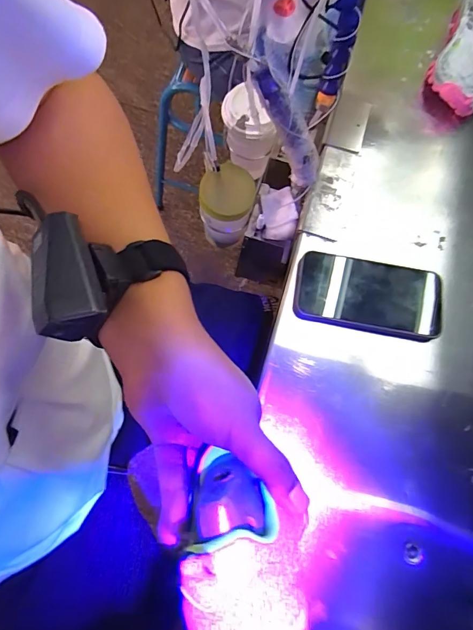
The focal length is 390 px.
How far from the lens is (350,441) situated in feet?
1.938

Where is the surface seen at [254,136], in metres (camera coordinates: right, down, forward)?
(0.025, -0.252, 0.535)

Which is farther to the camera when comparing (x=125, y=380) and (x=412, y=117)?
(x=412, y=117)

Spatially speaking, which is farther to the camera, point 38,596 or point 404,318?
point 38,596

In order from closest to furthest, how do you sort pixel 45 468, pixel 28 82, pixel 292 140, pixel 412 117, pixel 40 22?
pixel 40 22 < pixel 28 82 < pixel 45 468 < pixel 292 140 < pixel 412 117

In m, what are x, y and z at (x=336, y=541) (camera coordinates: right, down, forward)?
(0.136, 0.308, 0.564)

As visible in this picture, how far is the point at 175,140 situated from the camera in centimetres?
144.4

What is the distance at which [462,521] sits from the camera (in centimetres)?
47.8

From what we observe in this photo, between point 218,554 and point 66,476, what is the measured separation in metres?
0.233

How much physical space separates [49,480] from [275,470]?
8.93 inches

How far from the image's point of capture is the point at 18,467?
0.332 meters

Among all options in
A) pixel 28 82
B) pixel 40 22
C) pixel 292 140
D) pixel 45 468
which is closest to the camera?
pixel 40 22

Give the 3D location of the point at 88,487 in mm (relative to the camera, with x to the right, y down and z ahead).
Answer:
(-142, 165, 391)

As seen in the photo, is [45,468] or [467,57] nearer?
[45,468]

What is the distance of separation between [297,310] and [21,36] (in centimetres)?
33.2

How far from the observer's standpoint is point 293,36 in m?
0.611

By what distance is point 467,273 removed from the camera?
476 mm

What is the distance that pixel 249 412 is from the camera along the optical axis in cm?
24.0

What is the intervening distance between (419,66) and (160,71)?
4.410 ft

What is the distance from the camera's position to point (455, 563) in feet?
1.596

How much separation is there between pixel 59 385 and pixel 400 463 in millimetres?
448

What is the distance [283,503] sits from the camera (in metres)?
0.235

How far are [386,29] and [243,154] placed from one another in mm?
336
